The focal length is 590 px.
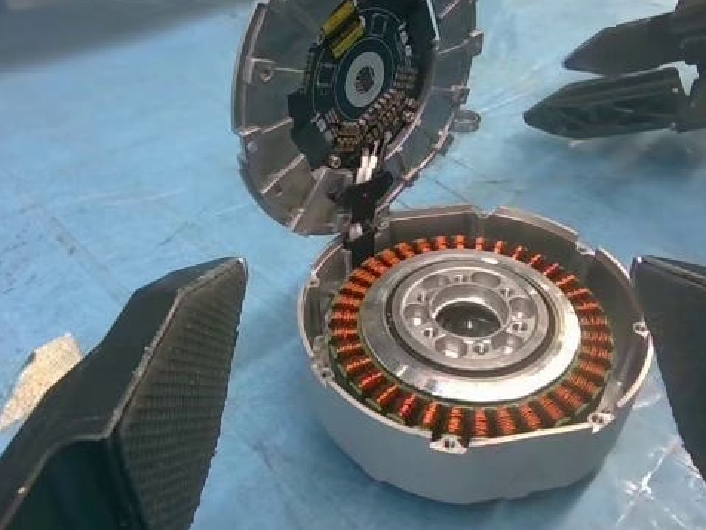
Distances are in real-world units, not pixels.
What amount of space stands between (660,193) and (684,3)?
0.287 ft

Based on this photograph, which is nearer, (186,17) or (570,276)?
(570,276)

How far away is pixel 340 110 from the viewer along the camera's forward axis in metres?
0.165

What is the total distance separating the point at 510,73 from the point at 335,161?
0.806 feet

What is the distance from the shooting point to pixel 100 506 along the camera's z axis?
6.3 cm

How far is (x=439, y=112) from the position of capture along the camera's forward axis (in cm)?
19.3

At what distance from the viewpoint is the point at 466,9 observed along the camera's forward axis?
175 mm

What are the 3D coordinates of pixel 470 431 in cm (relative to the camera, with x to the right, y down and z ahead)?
(2.7, 3.9, 13.6)

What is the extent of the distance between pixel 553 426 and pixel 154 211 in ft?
0.622

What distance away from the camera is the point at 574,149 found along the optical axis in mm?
292

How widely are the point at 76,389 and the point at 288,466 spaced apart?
0.102 metres

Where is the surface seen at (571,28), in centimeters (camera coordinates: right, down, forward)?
(17.0, -18.4, 43.9)

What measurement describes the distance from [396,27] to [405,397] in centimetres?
10.2

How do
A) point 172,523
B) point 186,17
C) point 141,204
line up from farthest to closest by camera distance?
1. point 186,17
2. point 141,204
3. point 172,523

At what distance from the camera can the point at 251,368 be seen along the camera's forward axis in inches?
7.35

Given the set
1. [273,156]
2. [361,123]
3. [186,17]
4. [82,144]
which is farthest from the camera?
[186,17]

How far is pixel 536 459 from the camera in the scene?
13.0cm

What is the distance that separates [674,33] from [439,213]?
0.163m

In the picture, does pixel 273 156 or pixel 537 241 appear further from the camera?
pixel 537 241

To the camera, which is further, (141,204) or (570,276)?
(141,204)

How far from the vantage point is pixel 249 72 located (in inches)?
5.11

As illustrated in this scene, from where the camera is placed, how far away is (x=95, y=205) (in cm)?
26.1

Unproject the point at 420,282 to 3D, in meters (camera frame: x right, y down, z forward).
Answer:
(0.020, 0.005, 0.173)
